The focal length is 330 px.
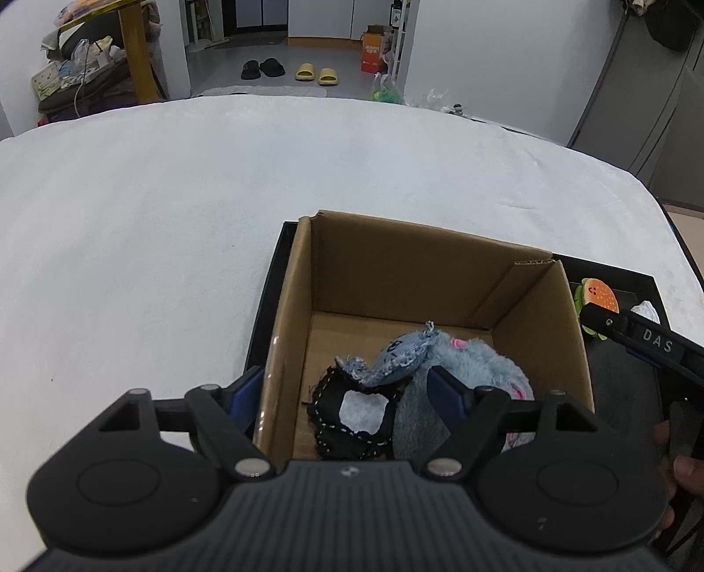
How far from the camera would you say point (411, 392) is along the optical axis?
0.560ft

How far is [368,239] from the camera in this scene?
0.176m

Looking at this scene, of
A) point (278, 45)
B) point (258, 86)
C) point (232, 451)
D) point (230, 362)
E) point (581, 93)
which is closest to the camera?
point (232, 451)

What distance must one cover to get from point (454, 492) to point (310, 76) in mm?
1906

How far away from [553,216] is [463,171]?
13.4 cm

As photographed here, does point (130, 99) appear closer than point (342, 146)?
No

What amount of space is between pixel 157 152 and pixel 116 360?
1.014 feet

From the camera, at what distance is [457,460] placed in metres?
0.062

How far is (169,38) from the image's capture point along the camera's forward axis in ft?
3.299

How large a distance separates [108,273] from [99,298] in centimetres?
3.0

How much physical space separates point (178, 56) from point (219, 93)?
0.321 m

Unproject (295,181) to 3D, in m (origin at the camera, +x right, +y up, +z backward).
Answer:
(-0.059, 0.124, -0.347)

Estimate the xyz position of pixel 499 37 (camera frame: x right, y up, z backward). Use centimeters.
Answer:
(61.8, 105.4, -93.3)

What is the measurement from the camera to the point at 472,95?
1.201 meters

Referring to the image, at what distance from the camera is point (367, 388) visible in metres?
0.190

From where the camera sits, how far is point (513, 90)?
113.8cm

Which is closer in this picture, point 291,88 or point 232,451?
point 232,451

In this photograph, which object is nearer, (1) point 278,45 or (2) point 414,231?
(2) point 414,231

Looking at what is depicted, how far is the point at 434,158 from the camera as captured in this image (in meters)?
0.398

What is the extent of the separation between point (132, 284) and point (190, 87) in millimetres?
1702

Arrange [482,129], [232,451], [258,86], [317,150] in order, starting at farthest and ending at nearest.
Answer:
[258,86] > [482,129] > [317,150] > [232,451]

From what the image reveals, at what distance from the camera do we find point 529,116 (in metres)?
1.229

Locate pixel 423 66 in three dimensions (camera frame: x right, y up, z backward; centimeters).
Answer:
(31.7, 95.7, -112.0)
